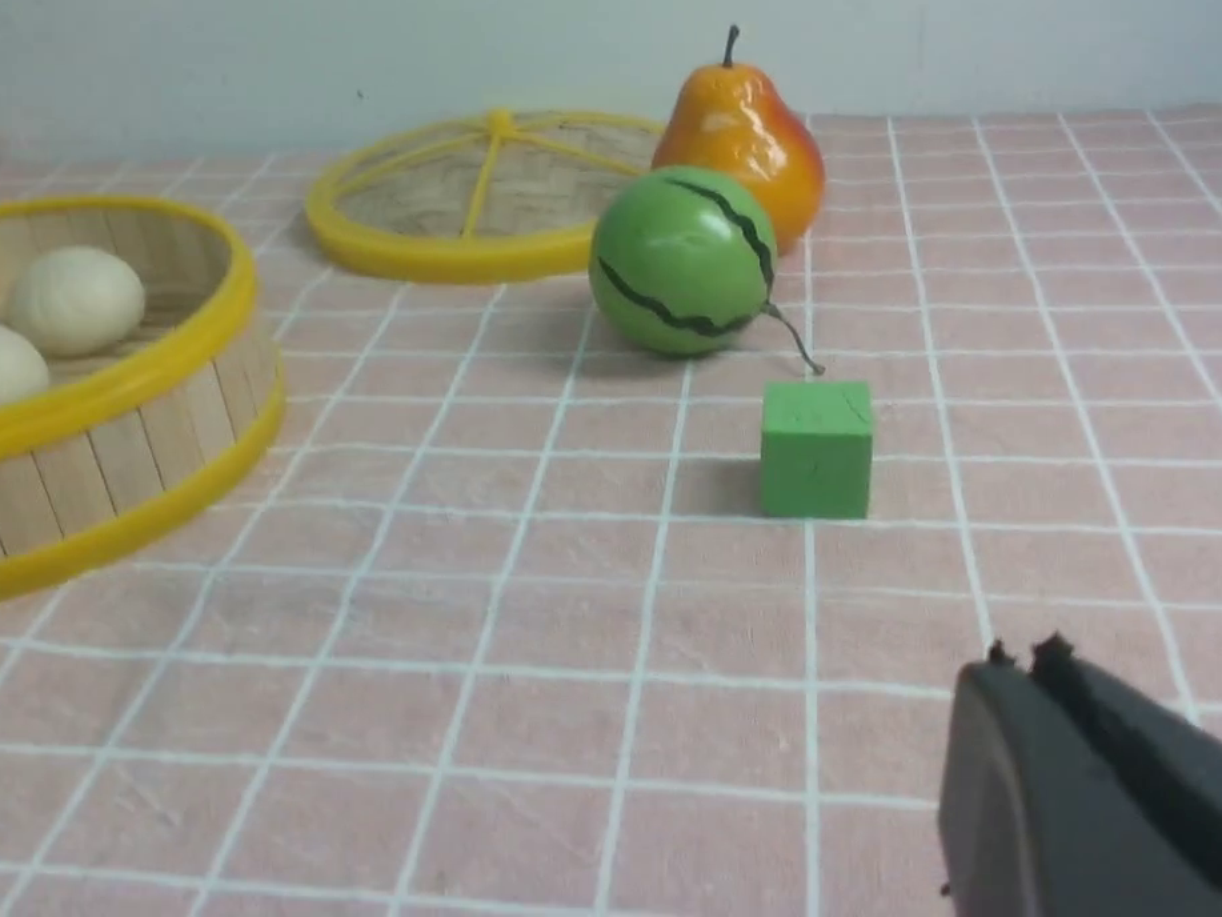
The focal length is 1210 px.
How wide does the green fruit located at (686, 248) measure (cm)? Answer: Around 7.3 centimeters across.
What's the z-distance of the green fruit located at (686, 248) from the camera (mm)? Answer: Around 469 millimeters.
